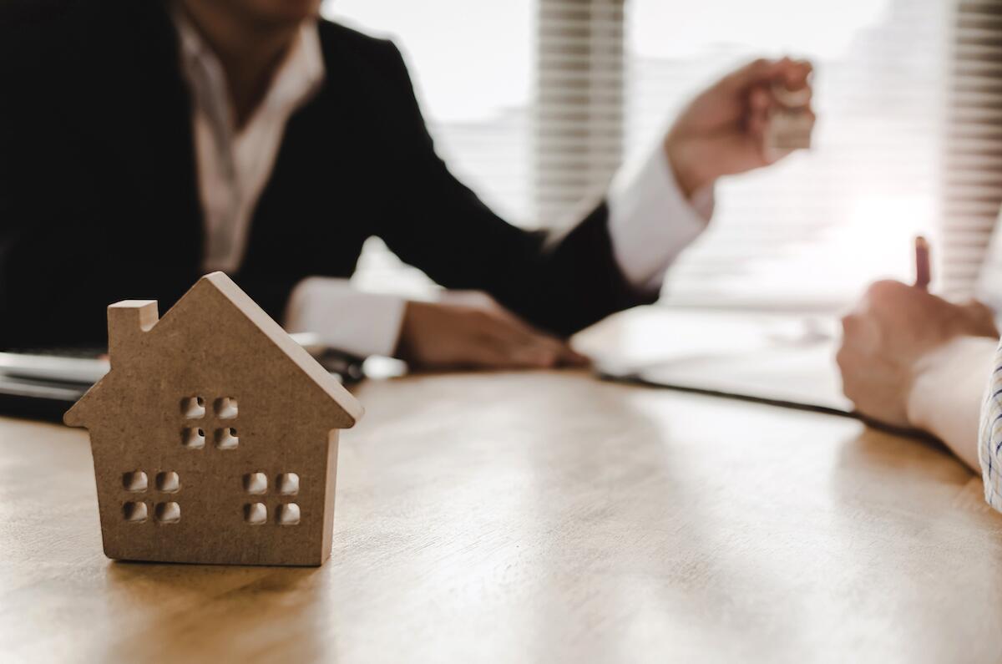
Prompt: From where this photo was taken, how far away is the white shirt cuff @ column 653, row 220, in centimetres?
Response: about 101.9 cm

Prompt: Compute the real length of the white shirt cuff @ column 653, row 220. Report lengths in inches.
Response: about 4.7 in

